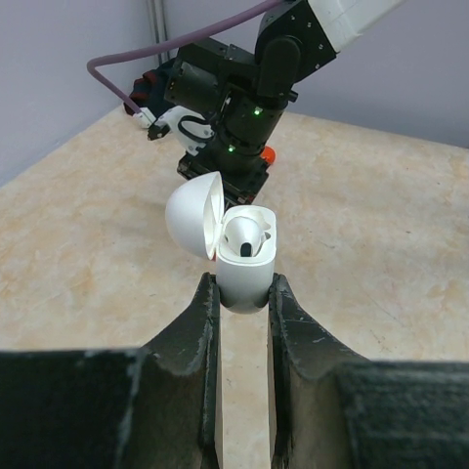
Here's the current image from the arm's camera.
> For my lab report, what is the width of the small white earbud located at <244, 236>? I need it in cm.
1.4 centimetres.
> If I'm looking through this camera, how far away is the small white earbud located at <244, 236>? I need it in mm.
124 millimetres.
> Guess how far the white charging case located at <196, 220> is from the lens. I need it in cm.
12.0 centimetres.
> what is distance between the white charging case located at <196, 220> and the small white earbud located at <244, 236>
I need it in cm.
1.6 centimetres.
